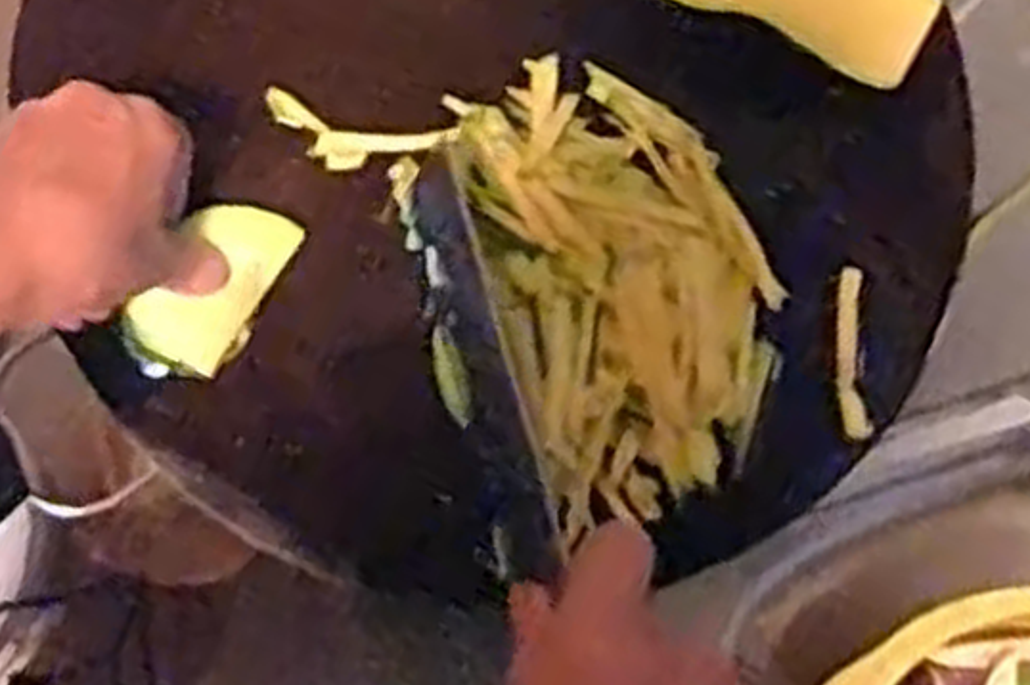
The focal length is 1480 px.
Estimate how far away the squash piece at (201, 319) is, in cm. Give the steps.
Endpoints: (270, 210), (147, 375)
Physical span ≈ 7.8 cm
Apparent span = sqrt((270 - 147)^2 + (375 - 210)^2) = 206 px
Depth = focal length * physical span / apparent span = 1480 * 7.8 / 206 = 56.0 cm
